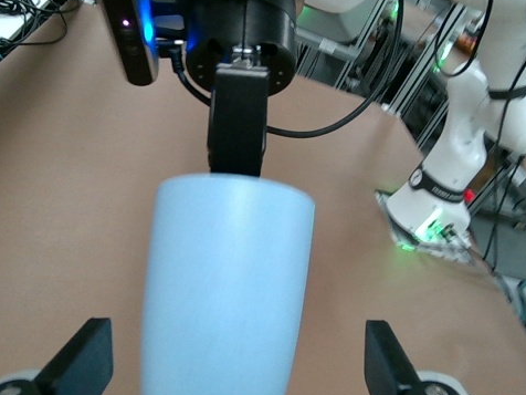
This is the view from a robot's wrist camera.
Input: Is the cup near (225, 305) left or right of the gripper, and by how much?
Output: 8 mm left
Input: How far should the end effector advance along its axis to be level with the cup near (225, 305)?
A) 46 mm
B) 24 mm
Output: B
